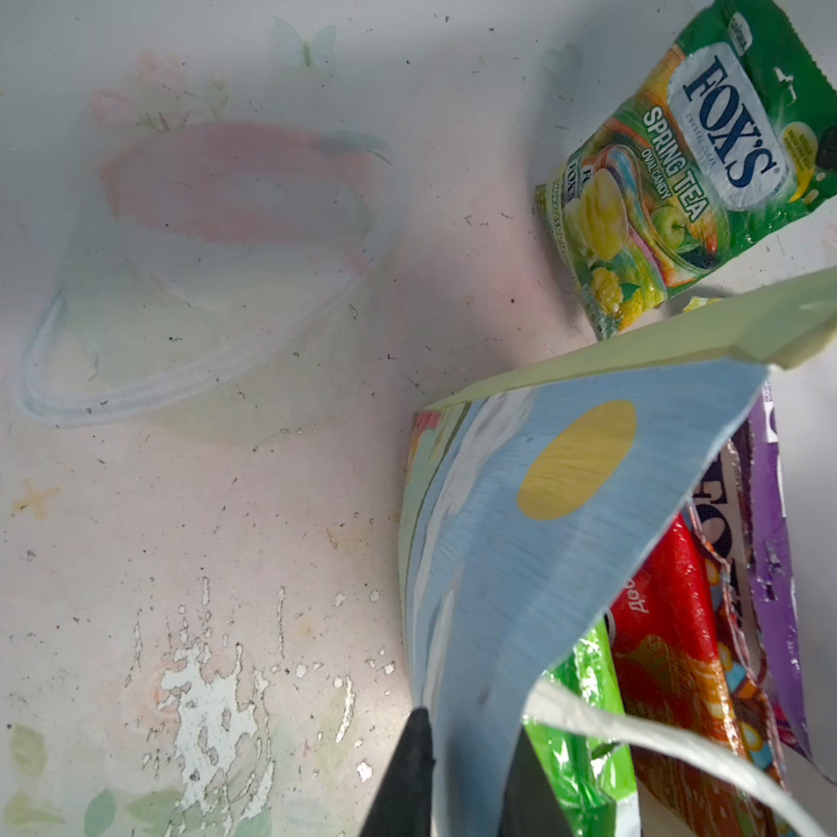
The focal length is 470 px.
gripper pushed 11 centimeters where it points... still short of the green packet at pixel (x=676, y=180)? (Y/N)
Y
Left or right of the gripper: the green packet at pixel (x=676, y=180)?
Right
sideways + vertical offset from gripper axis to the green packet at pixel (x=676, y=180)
11.9 centimeters right and 9.5 centimeters up
